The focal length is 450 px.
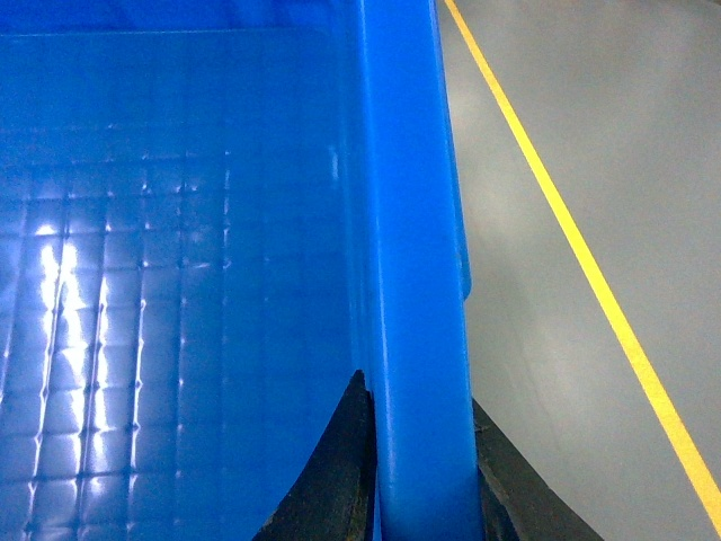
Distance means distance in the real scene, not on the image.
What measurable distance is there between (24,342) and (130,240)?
7.3 cm

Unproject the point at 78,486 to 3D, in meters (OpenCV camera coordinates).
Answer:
(-0.137, 0.096, 0.212)

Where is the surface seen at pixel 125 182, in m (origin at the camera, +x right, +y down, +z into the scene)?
(-0.136, -0.056, 0.252)

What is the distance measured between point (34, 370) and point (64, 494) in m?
0.063

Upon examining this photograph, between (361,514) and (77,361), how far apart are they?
0.220 m

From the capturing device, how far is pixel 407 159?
3.27 inches

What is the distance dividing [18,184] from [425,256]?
0.899 feet

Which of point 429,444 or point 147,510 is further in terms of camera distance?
point 147,510

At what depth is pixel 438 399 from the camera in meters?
0.074

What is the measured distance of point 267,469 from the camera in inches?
8.46

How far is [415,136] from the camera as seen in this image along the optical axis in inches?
3.33

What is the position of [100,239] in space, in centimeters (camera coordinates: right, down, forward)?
(-14.5, -2.3, 24.4)

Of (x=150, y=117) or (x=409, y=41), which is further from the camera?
(x=150, y=117)

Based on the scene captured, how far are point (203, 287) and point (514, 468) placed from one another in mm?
202

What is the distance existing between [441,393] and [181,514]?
0.192 meters

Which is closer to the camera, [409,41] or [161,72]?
[409,41]

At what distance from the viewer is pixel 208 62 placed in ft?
0.880

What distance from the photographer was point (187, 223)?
0.807ft

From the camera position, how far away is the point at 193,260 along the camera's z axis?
24.1 centimetres

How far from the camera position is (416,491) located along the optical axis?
0.231 ft

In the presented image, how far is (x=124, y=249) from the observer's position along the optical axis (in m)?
0.242
